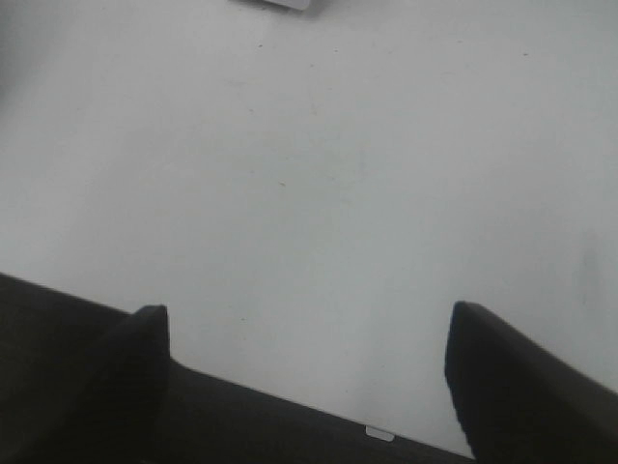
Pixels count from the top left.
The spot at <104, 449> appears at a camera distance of 0.084 metres.
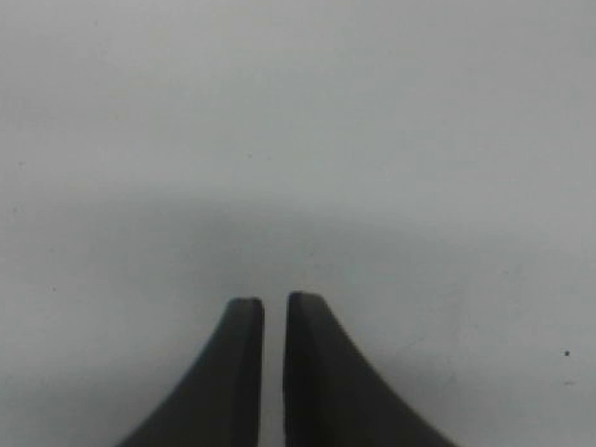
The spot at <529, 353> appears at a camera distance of 0.251 metres.
